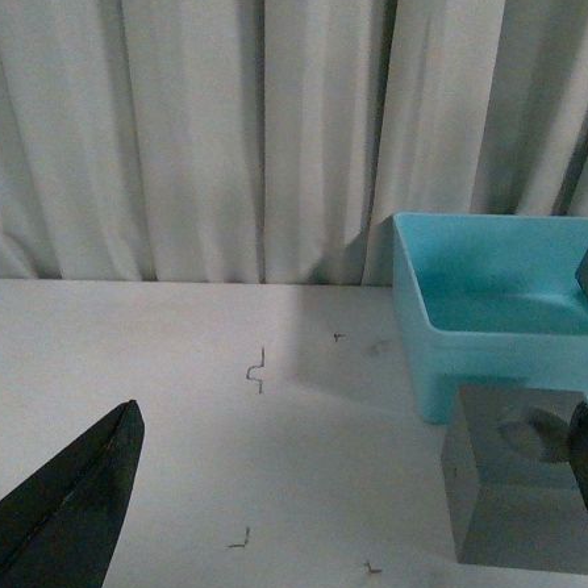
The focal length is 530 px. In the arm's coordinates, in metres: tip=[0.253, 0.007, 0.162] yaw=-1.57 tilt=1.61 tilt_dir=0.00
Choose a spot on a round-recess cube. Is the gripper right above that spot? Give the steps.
Round-recess cube: pixel (521, 480)
Spot straight below the gripper: below the picture
Error right in the picture ≈ 0.129 m
Error up in the picture ≈ 0.141 m
Picture right, in the arm's axes = (cos(yaw), sin(yaw)) = (cos(-1.57), sin(-1.57)) = (0.001, -1.000)
Picture up, in the arm's axes = (-sin(yaw), cos(yaw)) = (1.000, 0.001)
Move = error right * picture right + error up * picture up = 0.129 * (0.001, -1.000) + 0.141 * (1.000, 0.001) = (0.141, -0.129) m
Goal = tip + move = (0.253, 0.007) + (0.141, -0.129) = (0.394, -0.122) m
Distance to move = sqrt(0.141^2 + (-0.129)^2) = 0.191 m
Lined up (within 0.02 m)? 0.191 >= 0.02, so no
